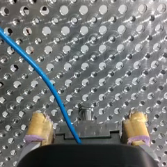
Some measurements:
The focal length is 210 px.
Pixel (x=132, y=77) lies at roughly 24.6 cm from the camera.
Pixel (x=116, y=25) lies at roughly 22.3 cm from the camera.
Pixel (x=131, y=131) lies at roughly 11.9 cm from the camera.
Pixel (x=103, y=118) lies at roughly 26.7 cm from the camera.
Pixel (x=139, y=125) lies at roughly 12.1 cm from the camera.
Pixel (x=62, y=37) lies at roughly 22.7 cm from the camera.
